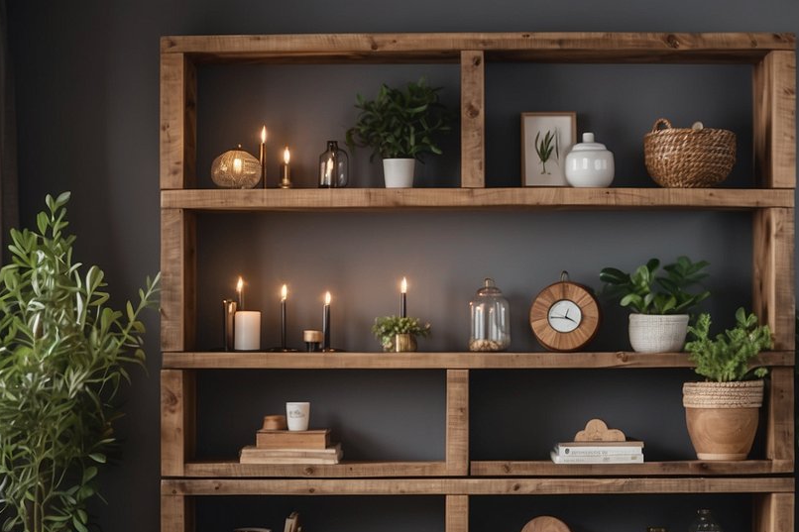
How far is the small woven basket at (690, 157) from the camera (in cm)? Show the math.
Endpoints: (643, 153), (736, 153)
Physical span ≈ 31.0 cm
Span in pixels = 736 - 643 = 93 px
Focal length ≈ 1100 px
Distance from the camera = focal length · physical span / span in pixels = 1100 · 31.0 / 93 = 366.7 cm
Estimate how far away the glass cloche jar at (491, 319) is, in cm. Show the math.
Endpoints: (489, 278), (489, 352)
Physical span ≈ 25.5 cm
Span in pixels = 352 - 278 = 74 px
Distance from the camera = focal length · physical span / span in pixels = 1100 · 25.5 / 74 = 379.1 cm
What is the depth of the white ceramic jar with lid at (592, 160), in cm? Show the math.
Endpoints: (589, 132), (589, 188)
Physical span ≈ 18.7 cm
Span in pixels = 188 - 132 = 56 px
Distance from the camera = focal length · physical span / span in pixels = 1100 · 18.7 / 56 = 367.3 cm
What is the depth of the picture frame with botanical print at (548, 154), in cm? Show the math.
Endpoints: (548, 112), (548, 186)
Physical span ≈ 25.8 cm
Span in pixels = 186 - 112 = 74 px
Distance from the camera = focal length · physical span / span in pixels = 1100 · 25.8 / 74 = 383.5 cm
